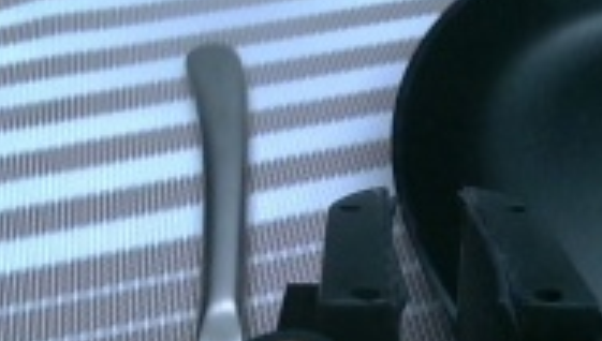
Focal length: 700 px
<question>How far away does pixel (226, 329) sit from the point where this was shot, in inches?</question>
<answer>around 7 in</answer>
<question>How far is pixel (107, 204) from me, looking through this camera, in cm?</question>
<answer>around 20 cm</answer>
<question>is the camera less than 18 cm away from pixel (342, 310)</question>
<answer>yes</answer>
